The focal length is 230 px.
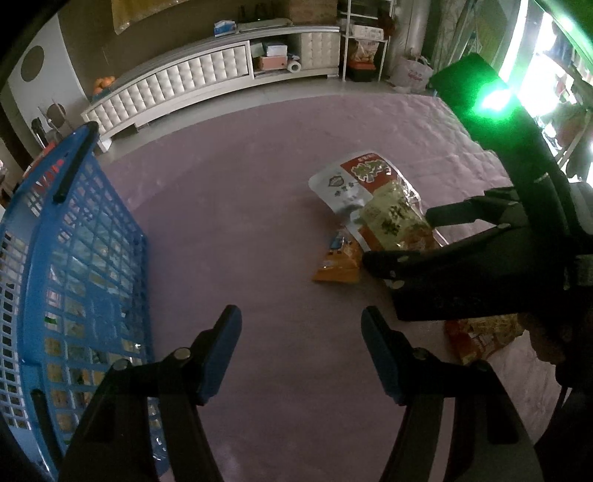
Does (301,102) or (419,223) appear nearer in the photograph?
(419,223)

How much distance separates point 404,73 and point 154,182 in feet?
5.45

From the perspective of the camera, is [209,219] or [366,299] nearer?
[366,299]

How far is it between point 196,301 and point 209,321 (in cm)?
2.0

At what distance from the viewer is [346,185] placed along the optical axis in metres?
0.17

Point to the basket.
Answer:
(85, 260)

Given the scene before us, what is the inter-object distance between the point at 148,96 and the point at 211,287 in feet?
4.71

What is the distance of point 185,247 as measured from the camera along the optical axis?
0.18 m

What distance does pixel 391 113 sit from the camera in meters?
0.28

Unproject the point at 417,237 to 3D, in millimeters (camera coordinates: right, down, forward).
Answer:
(88, -9, 153)

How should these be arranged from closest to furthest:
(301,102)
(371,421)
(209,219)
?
(371,421) < (209,219) < (301,102)

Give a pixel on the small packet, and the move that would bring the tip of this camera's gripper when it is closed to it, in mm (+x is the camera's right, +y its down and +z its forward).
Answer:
(339, 261), offset (28, -25, 30)

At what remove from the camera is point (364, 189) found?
0.554 feet

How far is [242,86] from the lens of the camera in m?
1.10

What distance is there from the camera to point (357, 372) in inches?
5.34

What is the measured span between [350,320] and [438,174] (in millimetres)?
198

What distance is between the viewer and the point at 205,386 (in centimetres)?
6.2

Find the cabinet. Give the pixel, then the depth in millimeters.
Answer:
[185,80], 917 millimeters

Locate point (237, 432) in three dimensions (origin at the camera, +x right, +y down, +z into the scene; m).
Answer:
(-0.044, 0.128, 0.115)

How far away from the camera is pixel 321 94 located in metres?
1.11
